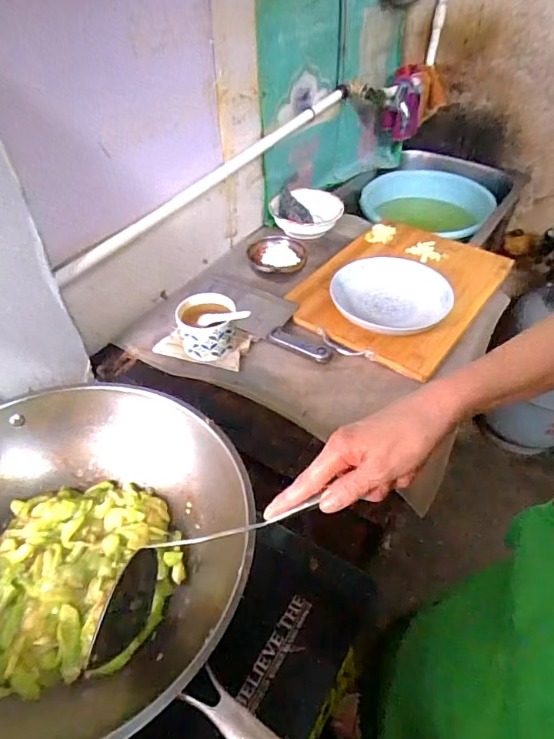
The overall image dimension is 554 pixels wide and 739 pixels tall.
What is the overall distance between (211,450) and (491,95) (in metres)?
1.24

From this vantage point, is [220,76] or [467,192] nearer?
[220,76]

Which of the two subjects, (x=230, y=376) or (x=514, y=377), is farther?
(x=230, y=376)

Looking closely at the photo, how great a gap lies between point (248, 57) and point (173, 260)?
1.151ft

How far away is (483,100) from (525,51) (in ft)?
0.42

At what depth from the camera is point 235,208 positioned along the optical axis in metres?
0.96

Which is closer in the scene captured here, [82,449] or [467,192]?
[82,449]

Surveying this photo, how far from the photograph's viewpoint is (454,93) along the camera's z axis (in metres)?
1.24

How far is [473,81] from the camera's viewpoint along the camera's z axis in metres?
1.22

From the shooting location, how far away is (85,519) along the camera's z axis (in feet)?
1.63

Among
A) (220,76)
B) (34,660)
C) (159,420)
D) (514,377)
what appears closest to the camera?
(514,377)

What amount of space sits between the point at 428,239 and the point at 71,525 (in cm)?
80.6

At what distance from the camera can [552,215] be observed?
51.20 inches

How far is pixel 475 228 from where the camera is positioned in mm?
1107

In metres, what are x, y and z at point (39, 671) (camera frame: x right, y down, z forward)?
(-0.207, 0.263, 0.412)

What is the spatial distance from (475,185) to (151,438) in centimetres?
119.1

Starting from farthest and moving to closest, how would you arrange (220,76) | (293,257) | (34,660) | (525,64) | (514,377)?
(525,64), (293,257), (220,76), (34,660), (514,377)

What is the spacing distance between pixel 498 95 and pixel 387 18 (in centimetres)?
36.3

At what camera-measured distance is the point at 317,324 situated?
77.7 cm

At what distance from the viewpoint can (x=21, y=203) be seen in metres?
0.53

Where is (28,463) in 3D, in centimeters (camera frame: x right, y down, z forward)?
(-27.9, 10.6, 53.0)

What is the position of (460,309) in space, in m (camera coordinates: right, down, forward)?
(0.304, -0.100, 0.781)

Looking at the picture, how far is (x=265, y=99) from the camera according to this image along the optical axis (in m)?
0.86
